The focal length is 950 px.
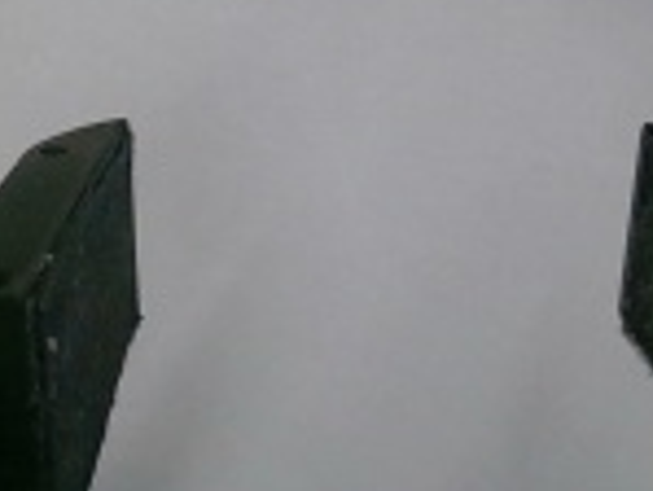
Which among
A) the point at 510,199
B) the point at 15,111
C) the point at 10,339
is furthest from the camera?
the point at 510,199

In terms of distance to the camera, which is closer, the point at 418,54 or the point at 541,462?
the point at 541,462

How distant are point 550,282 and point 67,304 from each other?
12.8 centimetres

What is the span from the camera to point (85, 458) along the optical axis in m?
0.086

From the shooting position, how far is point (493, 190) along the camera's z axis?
194 mm

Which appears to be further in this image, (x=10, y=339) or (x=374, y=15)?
(x=374, y=15)

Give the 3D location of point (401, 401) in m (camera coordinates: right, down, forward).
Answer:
(0.013, 0.028, 0.173)

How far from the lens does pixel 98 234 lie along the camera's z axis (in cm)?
9.1

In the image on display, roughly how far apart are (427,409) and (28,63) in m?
0.097

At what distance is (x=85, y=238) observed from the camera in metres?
0.086

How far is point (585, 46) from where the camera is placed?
21.4 centimetres

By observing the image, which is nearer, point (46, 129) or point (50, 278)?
point (50, 278)

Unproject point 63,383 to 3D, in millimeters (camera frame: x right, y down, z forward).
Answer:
(-22, 11, 79)

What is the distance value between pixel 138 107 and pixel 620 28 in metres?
0.114

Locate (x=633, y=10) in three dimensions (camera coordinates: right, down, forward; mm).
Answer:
(71, -55, 221)

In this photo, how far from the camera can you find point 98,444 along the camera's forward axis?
0.296 feet

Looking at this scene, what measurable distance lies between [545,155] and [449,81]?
0.084ft

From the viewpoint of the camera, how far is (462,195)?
19.1 cm

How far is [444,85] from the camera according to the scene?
0.199 metres

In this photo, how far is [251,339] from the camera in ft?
0.554

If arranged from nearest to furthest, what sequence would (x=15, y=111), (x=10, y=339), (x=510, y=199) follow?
(x=10, y=339)
(x=15, y=111)
(x=510, y=199)

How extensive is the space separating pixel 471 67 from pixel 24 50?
92mm
